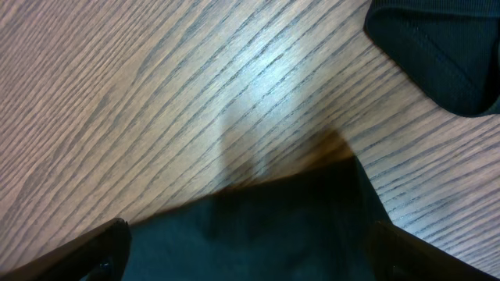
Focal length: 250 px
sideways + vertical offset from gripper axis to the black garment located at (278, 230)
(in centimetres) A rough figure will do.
right by 2 centimetres, down by 6 centimetres
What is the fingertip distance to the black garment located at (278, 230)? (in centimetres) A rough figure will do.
8 centimetres
